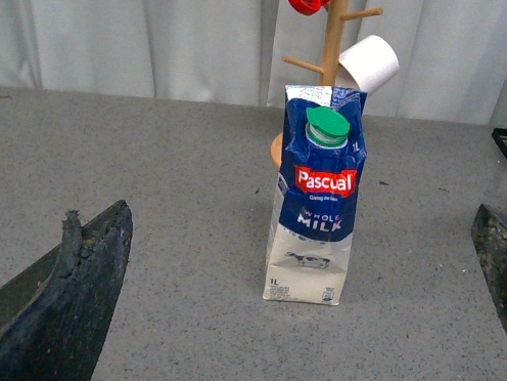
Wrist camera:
**Which way along the left-right axis of the frame is the hand from the wooden mug tree?**
left

**Would you say the claw sits to the right of the cup?**
no

